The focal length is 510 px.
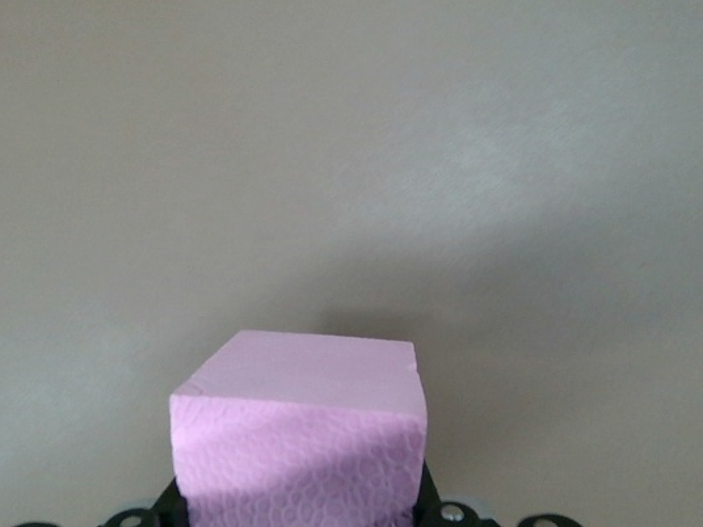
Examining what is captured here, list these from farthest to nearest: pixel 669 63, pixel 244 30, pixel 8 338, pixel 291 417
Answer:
pixel 8 338 → pixel 244 30 → pixel 669 63 → pixel 291 417

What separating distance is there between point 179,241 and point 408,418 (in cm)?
22.4

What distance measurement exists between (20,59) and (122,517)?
313 millimetres

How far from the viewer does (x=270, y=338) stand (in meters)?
0.166

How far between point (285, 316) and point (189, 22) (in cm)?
17.9

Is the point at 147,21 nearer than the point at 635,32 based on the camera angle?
No

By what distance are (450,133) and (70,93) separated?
0.754ft

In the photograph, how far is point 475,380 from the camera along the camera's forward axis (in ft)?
0.921

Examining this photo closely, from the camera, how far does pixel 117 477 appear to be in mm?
316

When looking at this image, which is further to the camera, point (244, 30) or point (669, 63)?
point (244, 30)

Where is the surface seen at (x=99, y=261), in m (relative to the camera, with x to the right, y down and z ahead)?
(-0.156, -0.001, 0.310)

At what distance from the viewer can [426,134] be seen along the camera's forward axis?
278 mm

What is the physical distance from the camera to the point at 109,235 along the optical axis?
1.012ft

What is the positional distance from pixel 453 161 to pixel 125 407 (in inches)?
9.74

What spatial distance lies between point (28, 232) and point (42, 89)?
0.293ft

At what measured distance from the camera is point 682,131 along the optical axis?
10.20 inches

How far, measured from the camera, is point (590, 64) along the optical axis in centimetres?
26.4

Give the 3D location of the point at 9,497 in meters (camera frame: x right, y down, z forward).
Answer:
(-0.229, 0.157, 0.329)

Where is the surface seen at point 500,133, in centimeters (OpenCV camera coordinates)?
(7.9, -6.9, 27.2)

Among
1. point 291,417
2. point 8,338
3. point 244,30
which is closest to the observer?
point 291,417

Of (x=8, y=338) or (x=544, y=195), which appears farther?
(x=8, y=338)

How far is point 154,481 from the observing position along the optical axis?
0.312 m

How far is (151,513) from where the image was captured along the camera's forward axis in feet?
0.369
